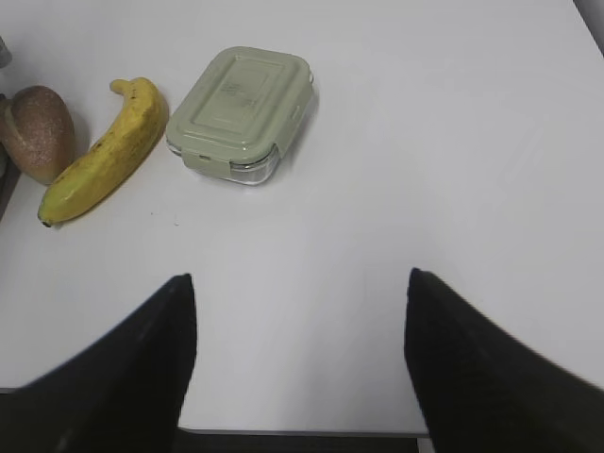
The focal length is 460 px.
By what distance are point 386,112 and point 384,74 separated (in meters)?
0.056

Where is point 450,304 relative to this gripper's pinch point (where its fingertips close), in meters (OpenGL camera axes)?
(0.032, 0.005, 0.022)

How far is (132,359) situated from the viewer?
8.0cm

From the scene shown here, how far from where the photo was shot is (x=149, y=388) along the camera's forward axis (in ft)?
0.290

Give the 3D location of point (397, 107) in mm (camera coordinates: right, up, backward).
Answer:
(93, 102, -461)

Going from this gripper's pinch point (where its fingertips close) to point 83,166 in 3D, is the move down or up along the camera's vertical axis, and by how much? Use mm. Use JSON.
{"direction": "up", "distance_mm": 61}

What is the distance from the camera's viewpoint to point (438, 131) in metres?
0.441

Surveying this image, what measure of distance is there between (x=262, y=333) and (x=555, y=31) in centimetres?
45.3

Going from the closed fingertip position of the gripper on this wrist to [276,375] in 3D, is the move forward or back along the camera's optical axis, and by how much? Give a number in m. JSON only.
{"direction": "forward", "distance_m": 0.202}

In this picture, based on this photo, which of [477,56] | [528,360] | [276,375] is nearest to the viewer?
[528,360]

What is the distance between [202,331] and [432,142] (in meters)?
0.264

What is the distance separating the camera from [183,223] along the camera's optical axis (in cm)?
40.4

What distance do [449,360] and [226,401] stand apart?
0.849 ft

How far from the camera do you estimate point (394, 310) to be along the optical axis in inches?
13.67

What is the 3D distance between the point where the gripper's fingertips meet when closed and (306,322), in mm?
231

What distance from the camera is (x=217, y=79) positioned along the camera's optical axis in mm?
410

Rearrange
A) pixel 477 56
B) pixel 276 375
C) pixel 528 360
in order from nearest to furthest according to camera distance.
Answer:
pixel 528 360 → pixel 276 375 → pixel 477 56

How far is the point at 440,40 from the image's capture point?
0.513 m

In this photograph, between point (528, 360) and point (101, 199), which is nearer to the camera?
point (528, 360)

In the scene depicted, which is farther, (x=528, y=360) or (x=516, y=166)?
(x=516, y=166)

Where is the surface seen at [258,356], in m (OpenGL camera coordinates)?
(-0.033, -0.105, -0.332)

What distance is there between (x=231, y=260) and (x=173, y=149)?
0.337 feet

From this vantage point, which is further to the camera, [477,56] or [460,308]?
[477,56]

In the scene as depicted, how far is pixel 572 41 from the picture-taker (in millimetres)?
501

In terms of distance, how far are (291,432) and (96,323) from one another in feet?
0.551

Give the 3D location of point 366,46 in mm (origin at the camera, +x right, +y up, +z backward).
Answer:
(69, 180, -514)

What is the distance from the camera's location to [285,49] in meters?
0.521
